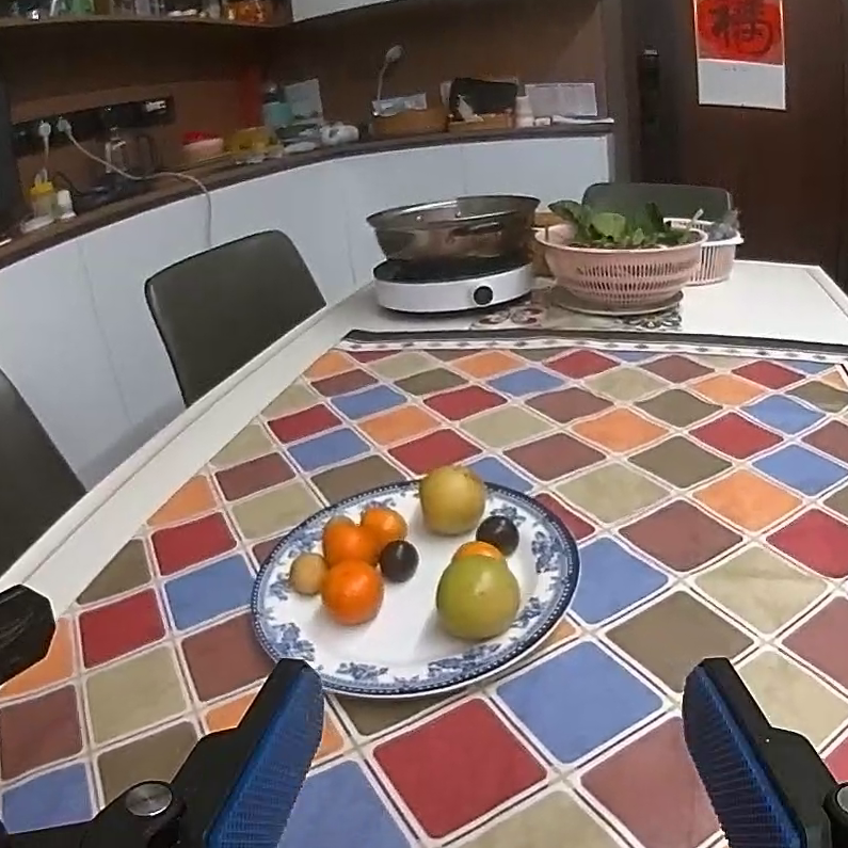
**Question:** Would you say the large yellow-green fruit near (453, 499) is wider than 11 cm?
**Answer:** no

**Question:** Would you say the green fruit near (478, 595) is wider than 3.3 cm?
**Answer:** yes

**Question:** What's the camera's distance to the large yellow-green fruit near (453, 499) (centimetres)?
**Answer:** Approximately 45.7 cm.

**Question:** How distant is the large yellow-green fruit near (453, 499) from the plate near (400, 653) (centimetres)?
**Answer:** They're about 12.1 cm apart.

**Question:** How far away does the plate near (400, 653) sit from the point where this was shot (centimetres)?
**Answer:** 38.1 cm, roughly.

